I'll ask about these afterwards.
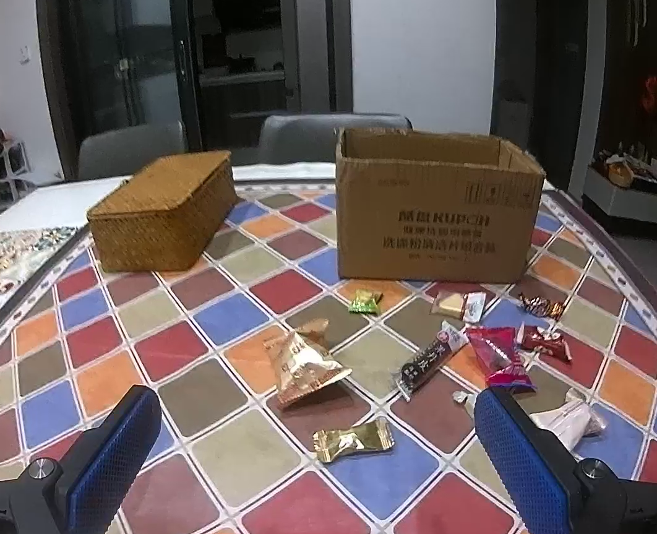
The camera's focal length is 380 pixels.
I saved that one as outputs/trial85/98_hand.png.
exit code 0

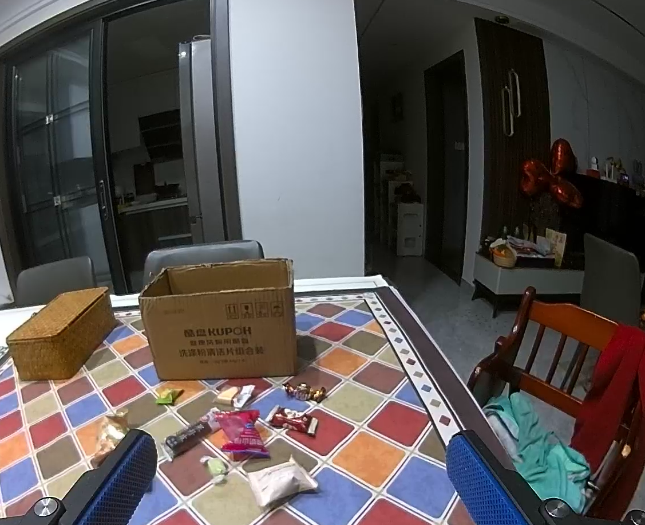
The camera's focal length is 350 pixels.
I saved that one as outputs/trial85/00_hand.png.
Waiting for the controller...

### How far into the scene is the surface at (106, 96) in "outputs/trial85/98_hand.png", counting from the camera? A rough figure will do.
Approximately 157 cm

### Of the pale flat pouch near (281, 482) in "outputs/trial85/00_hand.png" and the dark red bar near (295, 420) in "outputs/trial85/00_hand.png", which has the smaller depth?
The pale flat pouch

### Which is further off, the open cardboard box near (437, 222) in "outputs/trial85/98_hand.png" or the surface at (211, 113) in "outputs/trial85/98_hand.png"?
The surface at (211, 113) in "outputs/trial85/98_hand.png"

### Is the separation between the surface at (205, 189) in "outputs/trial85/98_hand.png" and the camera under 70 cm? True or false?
True

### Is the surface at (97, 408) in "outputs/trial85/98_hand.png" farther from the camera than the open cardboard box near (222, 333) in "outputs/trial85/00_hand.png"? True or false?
False

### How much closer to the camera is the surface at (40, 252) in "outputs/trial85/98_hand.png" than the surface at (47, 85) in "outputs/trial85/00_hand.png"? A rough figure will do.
83 cm

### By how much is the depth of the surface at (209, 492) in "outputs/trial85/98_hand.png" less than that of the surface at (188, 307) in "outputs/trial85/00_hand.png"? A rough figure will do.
24 cm

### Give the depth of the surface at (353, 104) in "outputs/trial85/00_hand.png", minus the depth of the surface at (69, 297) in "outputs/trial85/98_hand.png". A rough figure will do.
111 cm

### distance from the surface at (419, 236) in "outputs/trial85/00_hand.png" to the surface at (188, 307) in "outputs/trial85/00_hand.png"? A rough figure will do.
Approximately 355 cm

